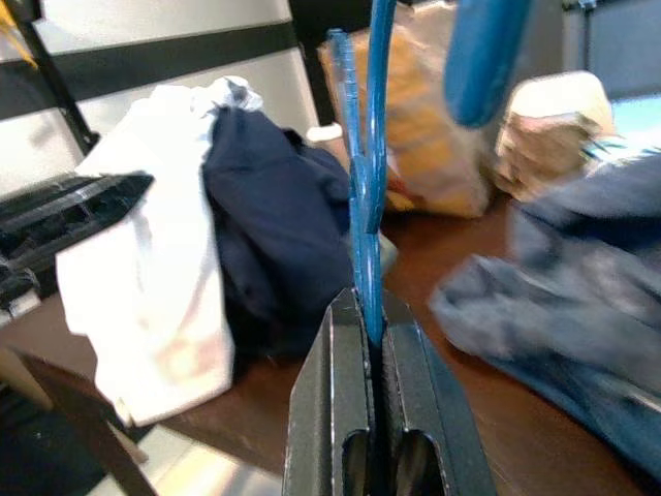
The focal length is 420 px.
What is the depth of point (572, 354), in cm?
25.3
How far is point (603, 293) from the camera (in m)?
0.26
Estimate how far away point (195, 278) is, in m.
0.37
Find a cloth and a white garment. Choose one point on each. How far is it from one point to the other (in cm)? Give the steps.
Cloth: at (272, 209), depth ≈ 39.7 cm
White garment: at (140, 284), depth ≈ 37.1 cm
Gap in the image plane ≈ 13.2 cm
Depth gap = 39.7 - 37.1 = 2.6 cm
Total distance = √(gap in the image plane² + depth gap²) = √(13.2² + 2.6²) = 13.5 cm
